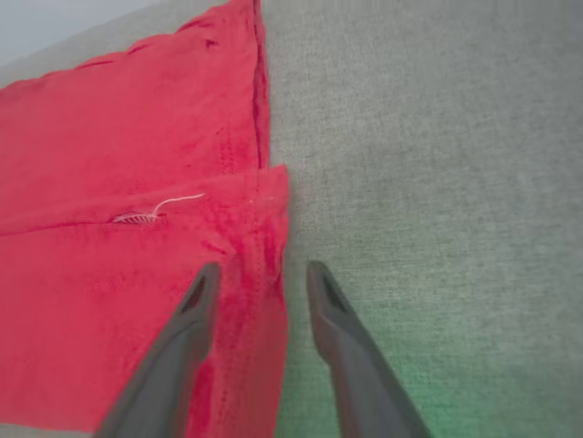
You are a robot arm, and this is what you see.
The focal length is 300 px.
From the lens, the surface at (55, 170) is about 16 centimeters away.
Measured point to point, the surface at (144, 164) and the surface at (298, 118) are 9 centimeters apart.
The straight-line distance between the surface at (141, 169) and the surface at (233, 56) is 9 centimeters.
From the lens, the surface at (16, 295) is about 14 centimeters away.
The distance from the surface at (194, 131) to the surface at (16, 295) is 13 centimeters.
